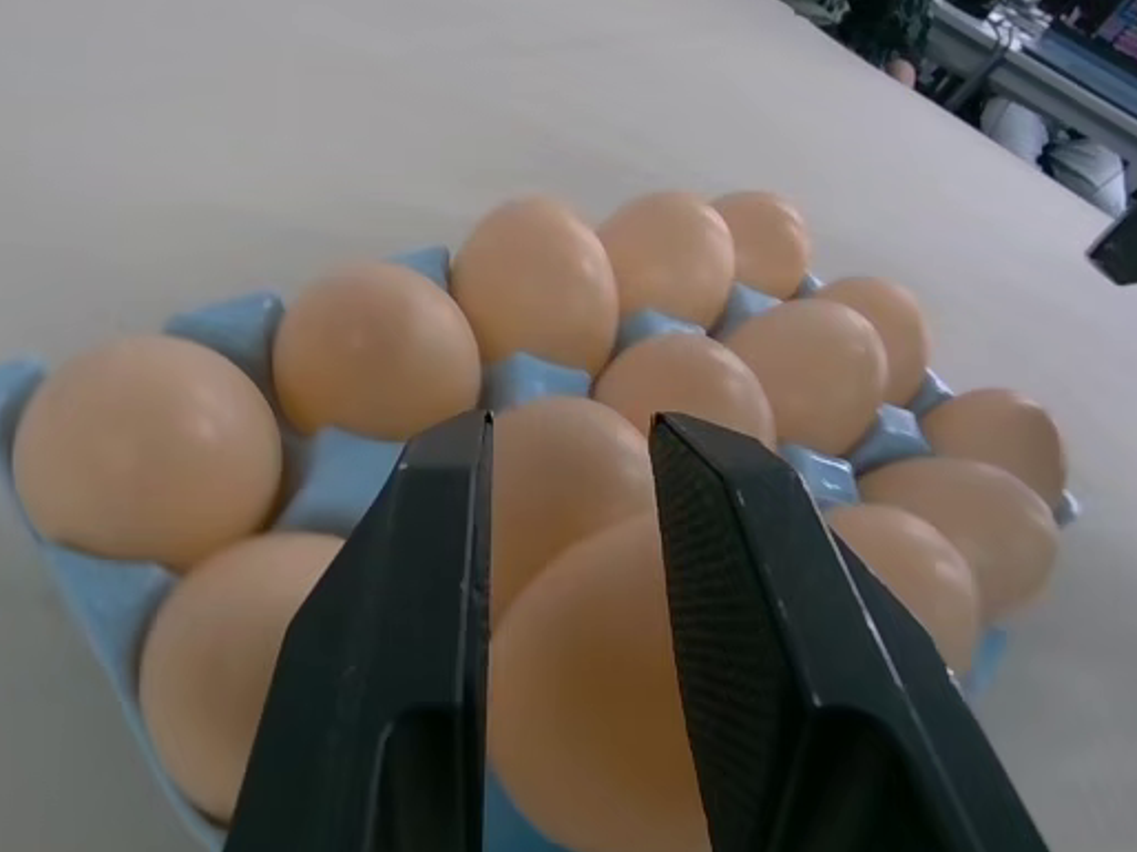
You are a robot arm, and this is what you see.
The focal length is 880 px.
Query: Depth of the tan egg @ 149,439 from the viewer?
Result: 129 millimeters.
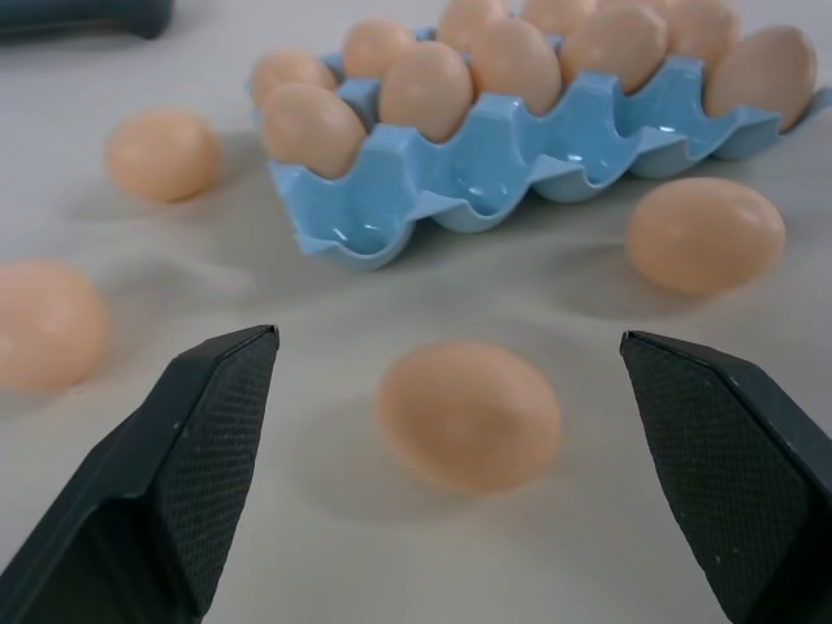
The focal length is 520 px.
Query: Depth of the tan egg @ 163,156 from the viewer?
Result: 226 millimeters.
